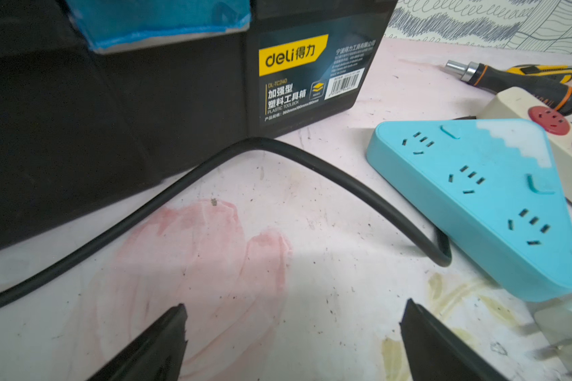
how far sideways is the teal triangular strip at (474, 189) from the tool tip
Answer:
That's 12.3 cm right.
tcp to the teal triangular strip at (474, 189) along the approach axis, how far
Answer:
Roughly 7.7 cm ahead of the tips.
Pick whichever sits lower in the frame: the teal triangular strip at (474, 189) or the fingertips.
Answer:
The fingertips are lower in the frame.
